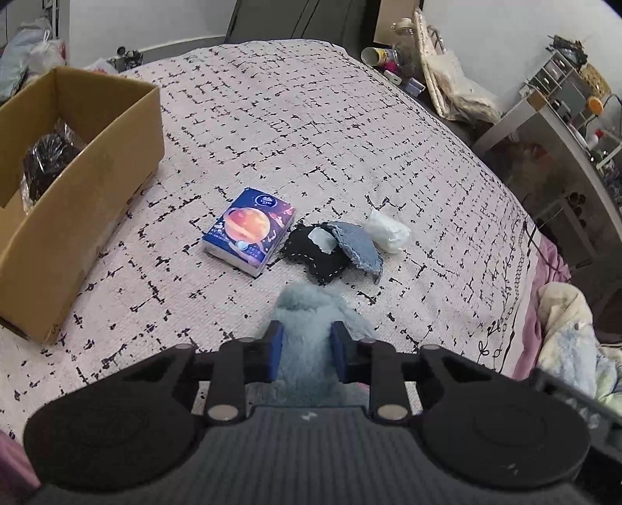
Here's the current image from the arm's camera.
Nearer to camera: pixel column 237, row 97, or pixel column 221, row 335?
Pixel column 221, row 335
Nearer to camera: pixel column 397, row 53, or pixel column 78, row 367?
Pixel column 78, row 367
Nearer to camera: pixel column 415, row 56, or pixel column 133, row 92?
Pixel column 133, row 92
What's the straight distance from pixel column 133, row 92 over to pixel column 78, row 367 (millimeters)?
Approximately 219mm
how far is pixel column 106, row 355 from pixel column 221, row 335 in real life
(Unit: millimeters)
Approximately 90mm
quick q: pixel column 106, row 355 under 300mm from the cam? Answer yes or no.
Yes
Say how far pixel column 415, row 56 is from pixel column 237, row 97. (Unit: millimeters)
Approximately 633mm
